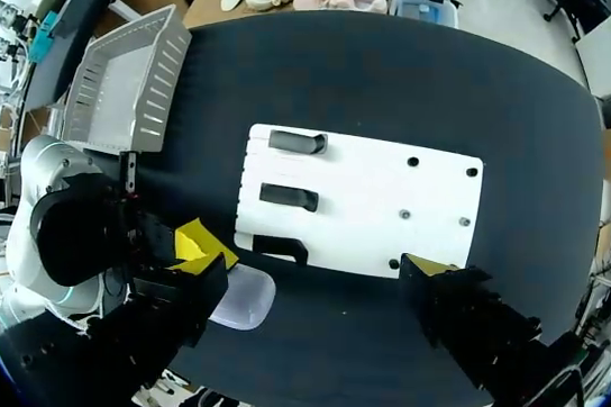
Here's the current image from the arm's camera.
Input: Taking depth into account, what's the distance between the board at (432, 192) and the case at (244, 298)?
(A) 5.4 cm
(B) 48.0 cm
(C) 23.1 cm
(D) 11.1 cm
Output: (C)
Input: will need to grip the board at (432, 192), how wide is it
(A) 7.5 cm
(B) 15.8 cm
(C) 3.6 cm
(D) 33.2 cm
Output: (B)
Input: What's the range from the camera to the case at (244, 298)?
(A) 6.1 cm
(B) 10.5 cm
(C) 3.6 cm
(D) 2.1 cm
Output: (B)
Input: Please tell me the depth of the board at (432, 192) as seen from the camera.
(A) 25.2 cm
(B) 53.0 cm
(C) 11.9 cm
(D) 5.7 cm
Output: (A)
